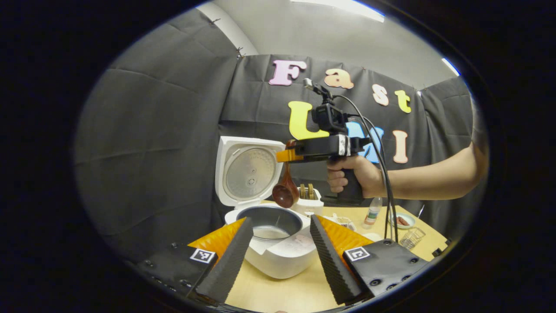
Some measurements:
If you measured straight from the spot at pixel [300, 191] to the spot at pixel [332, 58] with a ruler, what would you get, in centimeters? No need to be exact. 136cm.
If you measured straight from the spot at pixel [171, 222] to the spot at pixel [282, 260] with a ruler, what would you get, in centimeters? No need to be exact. 78cm.
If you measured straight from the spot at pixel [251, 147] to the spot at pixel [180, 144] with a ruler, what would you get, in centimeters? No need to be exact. 55cm.
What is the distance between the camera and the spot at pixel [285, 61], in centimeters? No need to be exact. 94cm.
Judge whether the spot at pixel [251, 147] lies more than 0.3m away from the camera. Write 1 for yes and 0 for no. 1
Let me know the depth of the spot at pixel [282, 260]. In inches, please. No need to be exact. 8in.
